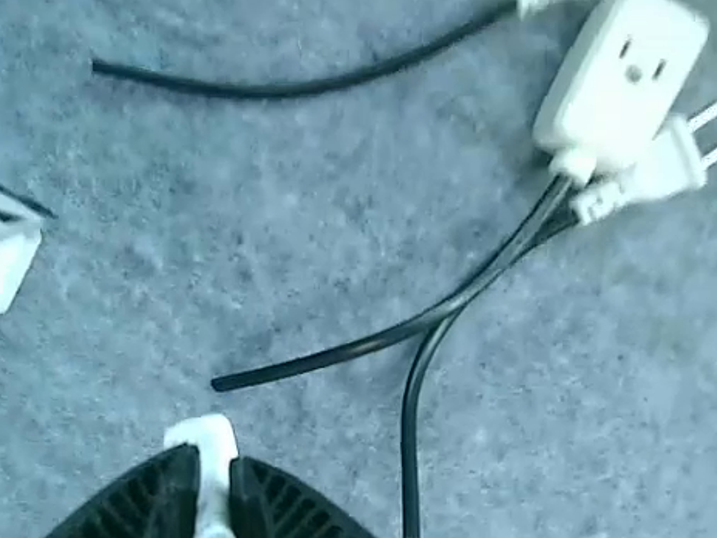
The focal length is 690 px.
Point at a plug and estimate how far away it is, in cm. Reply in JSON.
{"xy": [626, 68], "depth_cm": 19.6}
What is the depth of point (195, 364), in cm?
21.0
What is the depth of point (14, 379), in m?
0.206
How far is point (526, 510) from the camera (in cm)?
21.8
